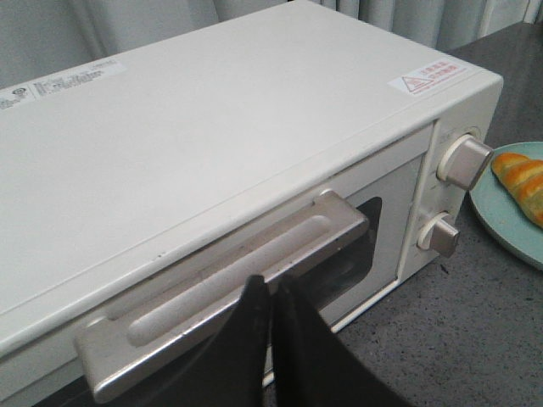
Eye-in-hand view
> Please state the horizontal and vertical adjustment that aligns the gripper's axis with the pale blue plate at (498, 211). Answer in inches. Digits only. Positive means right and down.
9.4, 4.2
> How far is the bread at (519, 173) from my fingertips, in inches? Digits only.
16.6
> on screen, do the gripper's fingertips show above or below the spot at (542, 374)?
above
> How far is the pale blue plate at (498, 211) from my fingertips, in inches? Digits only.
15.7
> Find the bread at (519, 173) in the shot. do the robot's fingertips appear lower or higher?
lower
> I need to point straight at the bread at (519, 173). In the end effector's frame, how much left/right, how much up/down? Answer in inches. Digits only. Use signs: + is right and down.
10.4, 2.8
